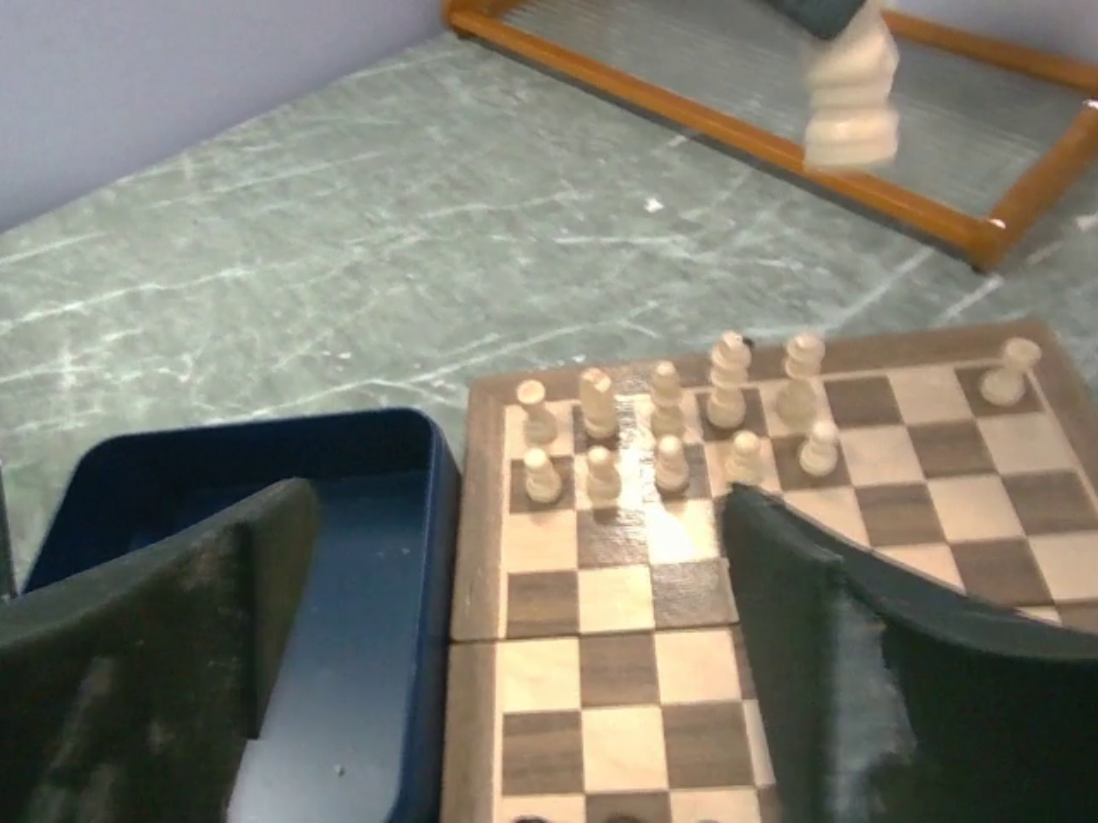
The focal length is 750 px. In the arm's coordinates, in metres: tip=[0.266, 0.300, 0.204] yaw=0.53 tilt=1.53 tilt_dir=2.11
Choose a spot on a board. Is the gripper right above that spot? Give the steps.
Board: pixel (985, 492)
Spot straight below the gripper: (597, 728)
Error right in the image ≈ 0.170 m
Error up in the image ≈ 0.088 m
Image right, in the arm's axes = (cos(yaw), sin(yaw)) = (cos(0.53), sin(0.53)) = (0.863, 0.506)
Image up, in the arm's axes = (-sin(yaw), cos(yaw)) = (-0.506, 0.863)
Move = error right · image right + error up · image up = 0.170 · (0.863, 0.506) + 0.088 · (-0.506, 0.863) = (0.102, 0.162) m
Target = tip + move = (0.266, 0.300) + (0.102, 0.162) = (0.368, 0.462) m
Distance to move = √(0.102² + 0.162²) = 0.191 m
Lined up (within 0.02 m)? 0.191 ≥ 0.02, so no
